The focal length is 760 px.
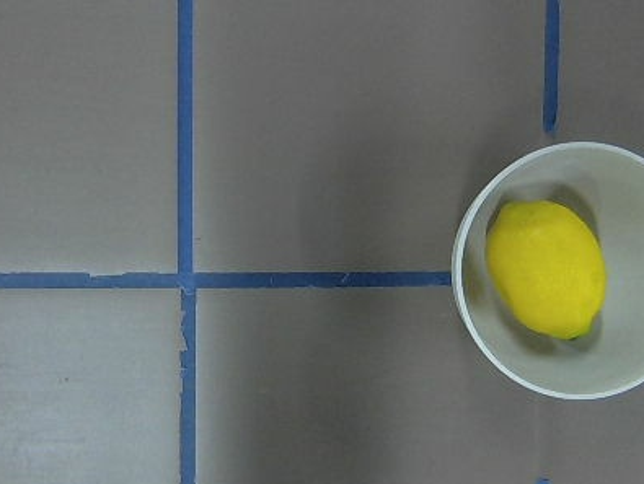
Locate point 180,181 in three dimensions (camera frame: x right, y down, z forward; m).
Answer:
(-0.091, -0.039, 0.486)

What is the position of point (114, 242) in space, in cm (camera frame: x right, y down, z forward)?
(-13.3, 0.0, 48.5)

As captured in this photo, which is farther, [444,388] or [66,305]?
[444,388]

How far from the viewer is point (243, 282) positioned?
49.7 centimetres

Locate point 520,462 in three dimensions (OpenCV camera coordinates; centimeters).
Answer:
(13.6, 15.1, 53.2)

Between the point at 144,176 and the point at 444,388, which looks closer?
the point at 144,176

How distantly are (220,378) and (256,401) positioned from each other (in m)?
0.028

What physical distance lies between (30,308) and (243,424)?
159mm

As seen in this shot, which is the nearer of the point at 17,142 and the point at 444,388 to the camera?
the point at 17,142

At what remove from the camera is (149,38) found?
476 millimetres

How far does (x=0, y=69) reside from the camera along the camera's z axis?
467 millimetres

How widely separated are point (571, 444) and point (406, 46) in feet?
0.961

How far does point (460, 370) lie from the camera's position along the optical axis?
0.522 metres

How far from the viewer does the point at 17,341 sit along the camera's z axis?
1.585 feet

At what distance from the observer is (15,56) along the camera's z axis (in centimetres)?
46.7

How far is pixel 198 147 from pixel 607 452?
349mm

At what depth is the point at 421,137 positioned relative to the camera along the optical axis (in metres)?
0.502

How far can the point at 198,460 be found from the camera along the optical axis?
503mm

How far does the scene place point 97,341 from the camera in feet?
1.604

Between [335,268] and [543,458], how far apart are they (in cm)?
19.8

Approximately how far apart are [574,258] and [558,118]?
0.098 meters
